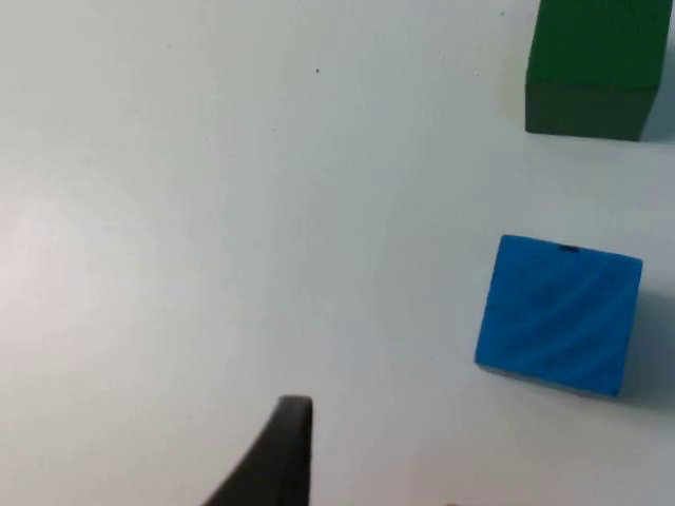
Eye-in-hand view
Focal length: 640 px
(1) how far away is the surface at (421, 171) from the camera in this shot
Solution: approximately 12.6 in
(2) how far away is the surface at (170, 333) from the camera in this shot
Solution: approximately 13.2 in
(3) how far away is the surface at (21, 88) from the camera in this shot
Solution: approximately 16.3 in
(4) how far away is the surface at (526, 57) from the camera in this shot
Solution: approximately 12.6 in
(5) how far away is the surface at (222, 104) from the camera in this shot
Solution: approximately 14.4 in
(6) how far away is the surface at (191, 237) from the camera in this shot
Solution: approximately 13.7 in
